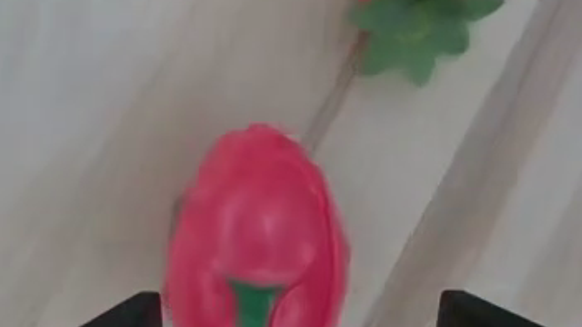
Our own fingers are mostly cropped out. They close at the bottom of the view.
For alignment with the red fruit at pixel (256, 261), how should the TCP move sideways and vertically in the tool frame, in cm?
left by 1.0 cm / up by 0.9 cm
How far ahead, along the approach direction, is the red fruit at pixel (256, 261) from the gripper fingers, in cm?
0.9 cm
